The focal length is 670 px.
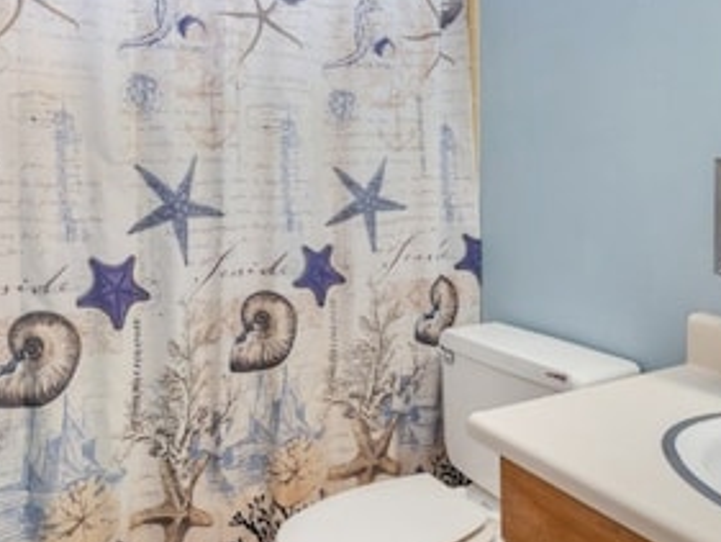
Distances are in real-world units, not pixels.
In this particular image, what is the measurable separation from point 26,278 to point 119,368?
29cm

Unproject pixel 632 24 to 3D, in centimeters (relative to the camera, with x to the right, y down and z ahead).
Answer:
(63, -57, 141)

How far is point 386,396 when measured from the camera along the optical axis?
2007mm

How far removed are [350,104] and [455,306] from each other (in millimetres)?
689

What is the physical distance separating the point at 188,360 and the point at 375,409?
21.9 inches

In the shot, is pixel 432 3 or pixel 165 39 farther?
pixel 432 3

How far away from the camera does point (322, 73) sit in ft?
5.85

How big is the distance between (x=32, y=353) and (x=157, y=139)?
539 mm

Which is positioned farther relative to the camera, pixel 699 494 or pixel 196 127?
pixel 196 127

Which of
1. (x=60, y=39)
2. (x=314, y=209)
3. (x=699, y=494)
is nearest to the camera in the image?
(x=699, y=494)

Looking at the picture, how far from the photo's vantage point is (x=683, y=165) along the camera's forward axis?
134cm

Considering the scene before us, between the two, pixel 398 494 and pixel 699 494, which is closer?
pixel 699 494

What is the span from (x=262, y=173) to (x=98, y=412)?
668 mm

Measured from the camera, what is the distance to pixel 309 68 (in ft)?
5.78

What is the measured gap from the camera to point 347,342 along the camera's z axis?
6.34ft

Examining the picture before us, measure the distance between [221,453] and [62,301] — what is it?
1.80 ft

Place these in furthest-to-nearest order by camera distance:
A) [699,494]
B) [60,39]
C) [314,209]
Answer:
[314,209], [60,39], [699,494]

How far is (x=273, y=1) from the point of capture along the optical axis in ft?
5.55

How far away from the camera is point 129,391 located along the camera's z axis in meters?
1.70

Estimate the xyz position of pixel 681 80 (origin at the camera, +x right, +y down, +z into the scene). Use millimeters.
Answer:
(687, -408, 1321)

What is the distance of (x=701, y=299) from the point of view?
1.34 metres

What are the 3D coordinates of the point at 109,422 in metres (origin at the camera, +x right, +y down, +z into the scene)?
(-0.57, 0.33, 1.69)

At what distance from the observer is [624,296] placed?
153cm
